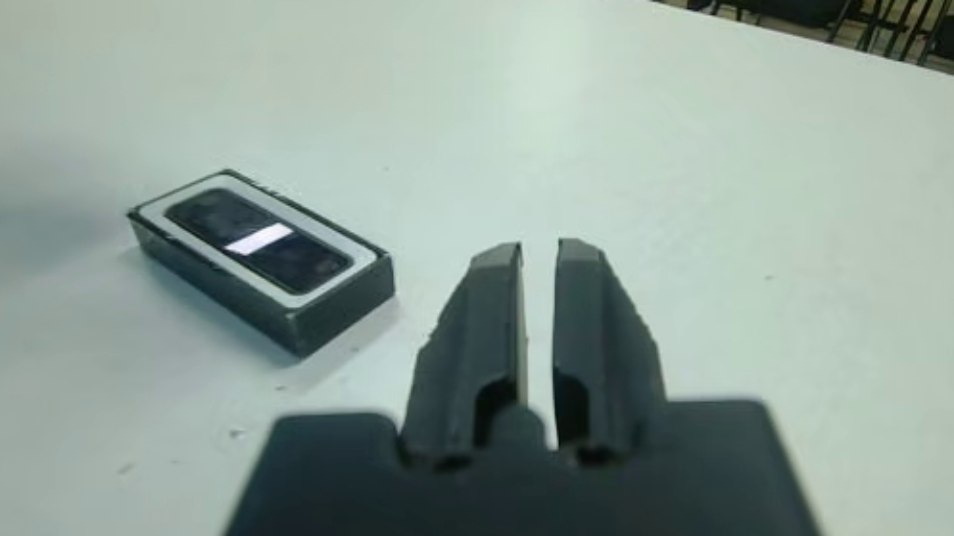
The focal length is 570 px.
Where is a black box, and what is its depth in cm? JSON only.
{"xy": [300, 321], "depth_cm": 20.1}
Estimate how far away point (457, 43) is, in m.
0.495
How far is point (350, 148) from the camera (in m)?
0.340
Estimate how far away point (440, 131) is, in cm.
36.7
